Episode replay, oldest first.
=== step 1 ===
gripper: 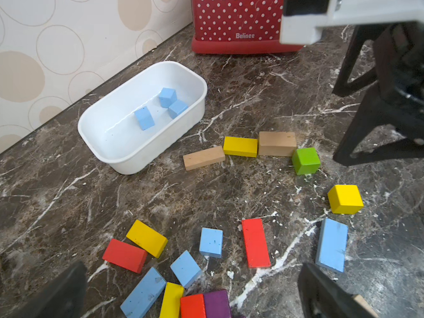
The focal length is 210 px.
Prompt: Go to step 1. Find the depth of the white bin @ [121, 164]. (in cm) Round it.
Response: 34 centimeters

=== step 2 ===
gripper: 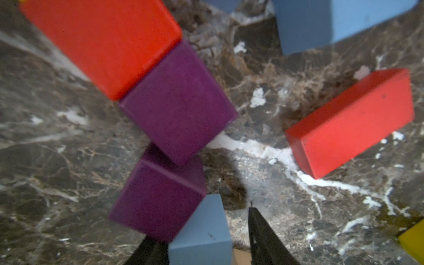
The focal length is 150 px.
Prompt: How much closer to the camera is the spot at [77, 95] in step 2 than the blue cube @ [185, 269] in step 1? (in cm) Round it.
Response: 21 centimeters

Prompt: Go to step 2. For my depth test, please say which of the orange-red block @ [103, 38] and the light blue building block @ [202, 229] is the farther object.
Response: The light blue building block

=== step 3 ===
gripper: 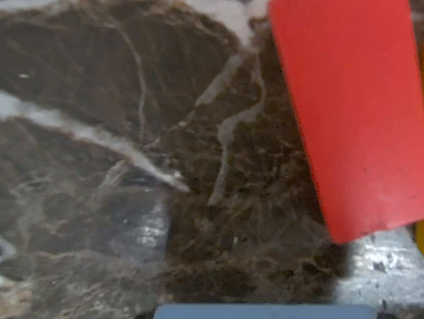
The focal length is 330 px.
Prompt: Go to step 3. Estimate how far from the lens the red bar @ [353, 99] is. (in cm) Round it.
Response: 7 centimeters

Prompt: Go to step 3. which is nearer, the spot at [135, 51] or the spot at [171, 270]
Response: The spot at [135, 51]

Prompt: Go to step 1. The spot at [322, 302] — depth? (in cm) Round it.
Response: 8 centimeters

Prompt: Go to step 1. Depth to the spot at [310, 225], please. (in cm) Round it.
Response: 33 centimeters

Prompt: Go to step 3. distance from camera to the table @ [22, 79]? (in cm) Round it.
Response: 10 centimeters

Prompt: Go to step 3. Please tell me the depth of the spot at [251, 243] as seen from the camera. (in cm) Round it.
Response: 10 centimeters

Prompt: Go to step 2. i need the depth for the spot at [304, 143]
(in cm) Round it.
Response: 8 centimeters

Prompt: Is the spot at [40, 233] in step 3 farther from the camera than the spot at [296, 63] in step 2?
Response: Yep

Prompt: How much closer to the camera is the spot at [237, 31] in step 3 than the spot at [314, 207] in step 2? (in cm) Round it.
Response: 3 centimeters

